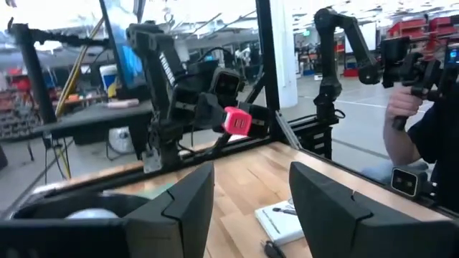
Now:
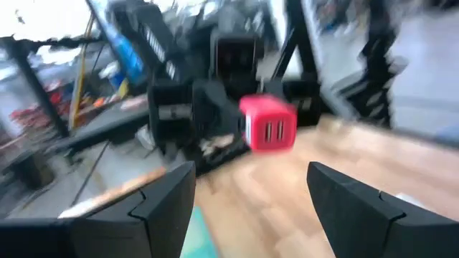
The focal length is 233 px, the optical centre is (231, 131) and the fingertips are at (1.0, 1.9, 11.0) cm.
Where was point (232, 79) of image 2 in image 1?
[221, 97]
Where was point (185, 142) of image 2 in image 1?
[167, 140]
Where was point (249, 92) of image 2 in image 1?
[231, 105]
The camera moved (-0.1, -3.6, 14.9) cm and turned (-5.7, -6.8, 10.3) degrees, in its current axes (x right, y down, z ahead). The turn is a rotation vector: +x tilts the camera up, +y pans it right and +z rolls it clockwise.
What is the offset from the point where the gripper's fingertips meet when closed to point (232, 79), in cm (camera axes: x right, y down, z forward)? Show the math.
In image 1: (221, 97)
Lens distortion: small
Without the rotation = (221, 97) rotated by (5.7, 6.8, -10.3) degrees = (240, 73)
Disparity in x = 240 − 232 = 8 px, too small to triangulate
Depth ≈ 26.3 cm
Right of the camera = (x − centre x) × depth / focal length = (232 − 231) × 26.3 / 233 = 0.1 cm
Down from the camera = (y − centre y) × depth / focal length = (79 − 131) × 26.3 / 233 = -5.9 cm
Offset = (right, down, depth) − fingertips = (0.1, -5.9, 26.3) − (1.0, 1.9, 11.0) = (-0.9, -7.8, 15.3) cm
Would the fingertips close on that exact spot? no
